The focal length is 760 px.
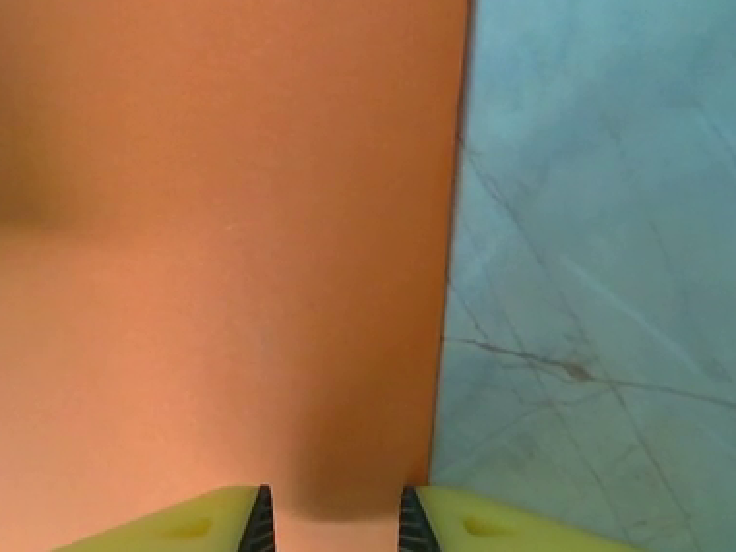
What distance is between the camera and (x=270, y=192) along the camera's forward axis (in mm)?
85

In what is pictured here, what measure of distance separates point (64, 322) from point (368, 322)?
0.185 feet

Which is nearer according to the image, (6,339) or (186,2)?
(186,2)

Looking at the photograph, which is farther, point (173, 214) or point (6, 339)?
point (6, 339)

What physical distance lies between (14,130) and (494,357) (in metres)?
0.07

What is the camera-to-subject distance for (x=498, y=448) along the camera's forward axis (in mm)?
82

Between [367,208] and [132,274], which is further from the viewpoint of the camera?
[132,274]

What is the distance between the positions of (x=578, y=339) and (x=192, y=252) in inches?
1.94

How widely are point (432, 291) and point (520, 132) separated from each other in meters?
0.02

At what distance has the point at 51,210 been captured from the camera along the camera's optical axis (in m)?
0.11

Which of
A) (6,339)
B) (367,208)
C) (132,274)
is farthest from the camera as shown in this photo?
(6,339)

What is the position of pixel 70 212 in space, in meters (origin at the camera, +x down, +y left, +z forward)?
(-0.009, 0.042, 0.106)

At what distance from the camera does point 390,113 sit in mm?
73

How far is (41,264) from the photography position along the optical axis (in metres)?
0.11

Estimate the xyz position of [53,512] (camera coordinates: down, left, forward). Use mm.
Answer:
(43, 57, 138)

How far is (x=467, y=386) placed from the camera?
82 mm

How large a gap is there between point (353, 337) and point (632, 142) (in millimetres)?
39

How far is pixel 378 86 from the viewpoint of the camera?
7.3 centimetres

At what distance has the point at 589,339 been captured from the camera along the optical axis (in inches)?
2.76

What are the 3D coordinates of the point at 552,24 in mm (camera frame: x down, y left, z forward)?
(-20, -15, 62)

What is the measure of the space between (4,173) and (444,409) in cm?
7.4

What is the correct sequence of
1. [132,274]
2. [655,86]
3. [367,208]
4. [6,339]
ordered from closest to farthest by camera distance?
[655,86]
[367,208]
[132,274]
[6,339]

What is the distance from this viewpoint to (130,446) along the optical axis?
119 millimetres
